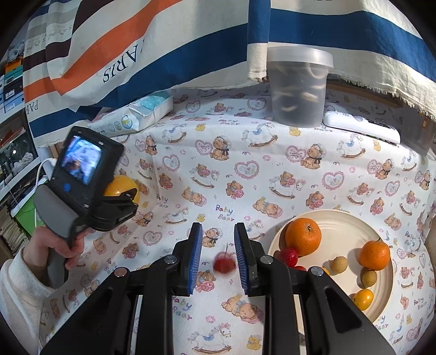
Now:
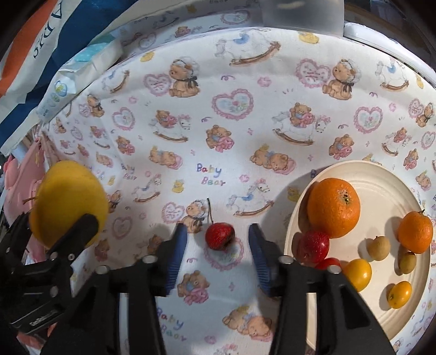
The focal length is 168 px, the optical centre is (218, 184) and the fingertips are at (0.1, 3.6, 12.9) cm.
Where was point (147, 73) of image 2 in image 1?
[198, 139]
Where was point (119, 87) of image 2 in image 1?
[176, 141]
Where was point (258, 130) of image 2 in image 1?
[260, 187]
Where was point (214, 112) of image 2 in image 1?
[234, 172]
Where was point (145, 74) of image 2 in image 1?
[197, 139]
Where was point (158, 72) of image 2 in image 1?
[205, 140]
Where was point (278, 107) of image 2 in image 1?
[273, 173]
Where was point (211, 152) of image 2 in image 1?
[228, 198]
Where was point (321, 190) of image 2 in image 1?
[293, 224]
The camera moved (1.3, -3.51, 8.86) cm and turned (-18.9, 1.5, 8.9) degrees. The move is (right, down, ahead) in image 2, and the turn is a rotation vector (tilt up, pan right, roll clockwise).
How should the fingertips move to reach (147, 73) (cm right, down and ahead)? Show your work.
Same point in image 1: (198, 139)
Lens distortion: too large to triangulate
Estimated depth ≈ 11.6 cm
Right of the camera ≈ -6.4 cm
Down from the camera ≈ -9.8 cm
Offset = (right, down, depth) - fingertips = (-6.4, -9.8, 11.6) - (0.1, 3.6, 12.9) = (-6.5, -13.4, -1.3) cm
Between the fingers? no
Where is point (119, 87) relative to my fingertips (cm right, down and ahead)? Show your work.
Same point in image 1: (176, 141)
Lens distortion: too large to triangulate
Estimated depth ≈ 13.0 cm
Right of the camera ≈ -10.2 cm
Down from the camera ≈ -10.0 cm
Offset = (right, down, depth) - fingertips = (-10.2, -10.0, 13.0) - (0.1, 3.6, 12.9) = (-10.3, -13.6, 0.1) cm
Between the fingers? no
